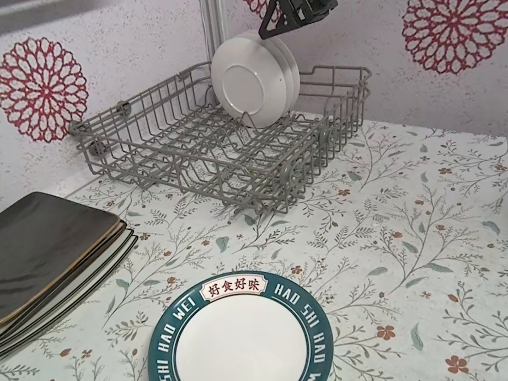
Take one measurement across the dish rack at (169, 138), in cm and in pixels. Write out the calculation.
Real span ≈ 53.4 cm
Edge pixels: (71, 133), (345, 141)
Span in the image = √((345 − 71)² + (141 − 133)²) = 274 px
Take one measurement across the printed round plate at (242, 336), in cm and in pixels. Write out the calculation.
Real span ≈ 17.7 cm
Edge pixels: (148, 357), (331, 357)
Span in the image = 331 − 148 = 183 px
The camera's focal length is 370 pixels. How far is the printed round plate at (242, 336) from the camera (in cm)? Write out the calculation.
Distance = focal length × real span ÷ span in the image = 370 × 17.7 ÷ 183 = 35.8 cm
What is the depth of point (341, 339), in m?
0.380
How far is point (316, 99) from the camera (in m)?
0.880
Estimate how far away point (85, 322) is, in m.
0.451
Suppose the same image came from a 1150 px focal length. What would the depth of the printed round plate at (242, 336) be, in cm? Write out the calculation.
Distance = focal length × real span ÷ span in the image = 1150 × 17.7 ÷ 183 = 111.2 cm
